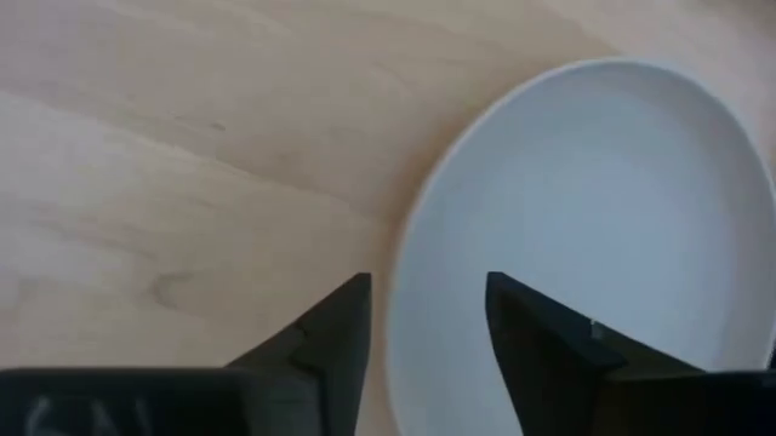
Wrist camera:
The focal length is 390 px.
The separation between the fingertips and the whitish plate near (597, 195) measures 0.10 m.
